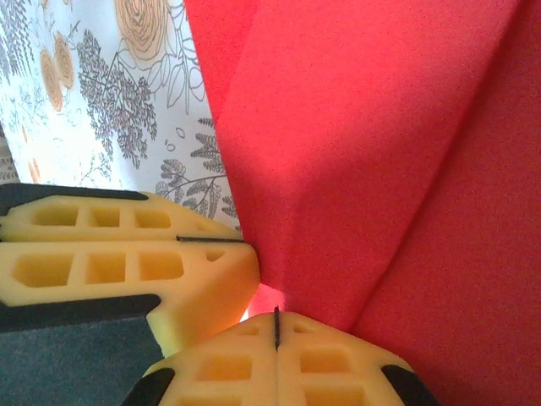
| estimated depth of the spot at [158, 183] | 13.7 cm |
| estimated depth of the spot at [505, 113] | 4.3 cm |
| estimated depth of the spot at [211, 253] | 8.8 cm |
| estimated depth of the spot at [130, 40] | 12.1 cm |
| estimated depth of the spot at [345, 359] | 6.9 cm |
